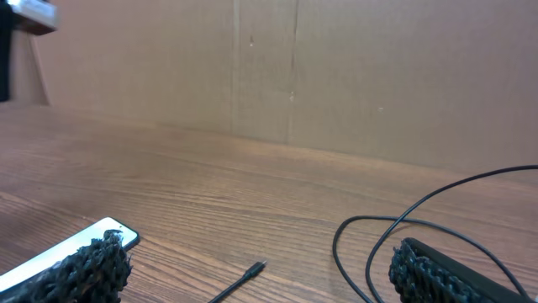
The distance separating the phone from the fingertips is 36.3 centimeters.
